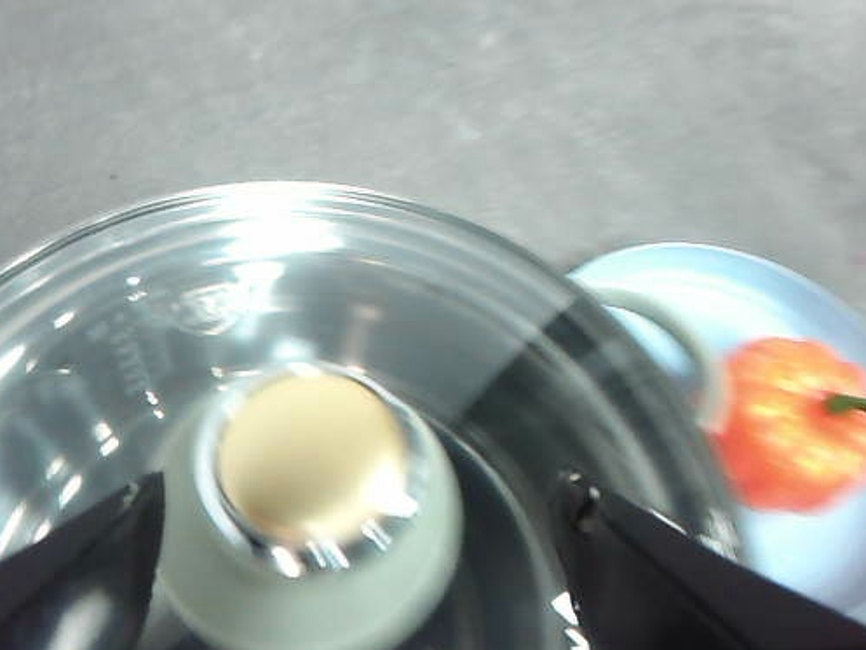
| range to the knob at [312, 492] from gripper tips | 2.1 cm |
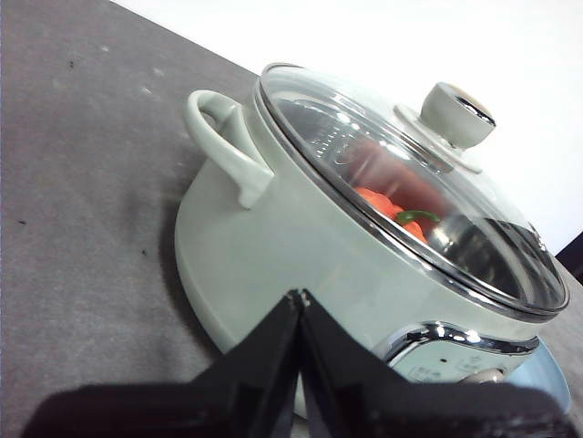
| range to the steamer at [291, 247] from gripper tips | 6.7 cm |
